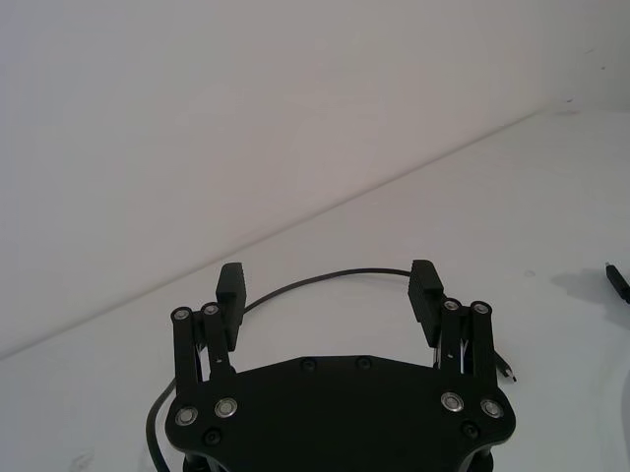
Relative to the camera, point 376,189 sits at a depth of 57 centimetres.
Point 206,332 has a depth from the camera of 14 centimetres.
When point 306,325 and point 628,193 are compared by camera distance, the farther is point 628,193.
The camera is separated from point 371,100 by 52 centimetres.
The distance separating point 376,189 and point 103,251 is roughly 36 centimetres.
